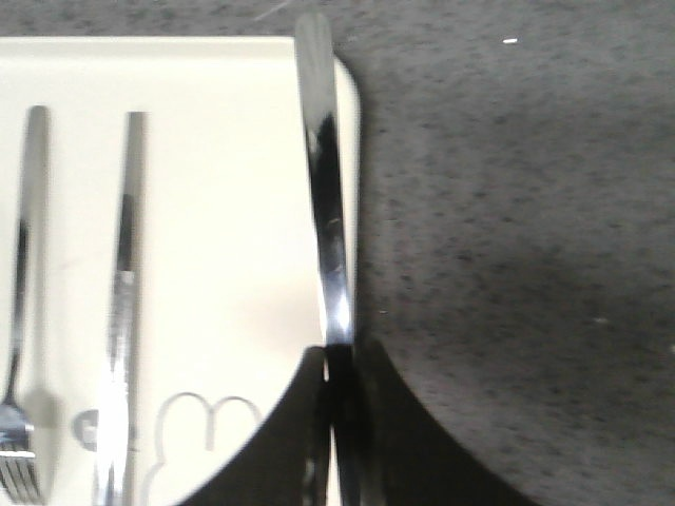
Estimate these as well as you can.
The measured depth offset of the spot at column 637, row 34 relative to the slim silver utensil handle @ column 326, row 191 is 0.12 m.
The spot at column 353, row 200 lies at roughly 0.22 m from the camera.
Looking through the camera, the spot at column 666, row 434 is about 0.20 m away.
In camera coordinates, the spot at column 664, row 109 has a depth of 0.21 m.
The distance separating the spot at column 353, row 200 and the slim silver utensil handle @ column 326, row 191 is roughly 0.13 m.
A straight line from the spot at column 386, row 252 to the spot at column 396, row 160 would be 0.04 m long.
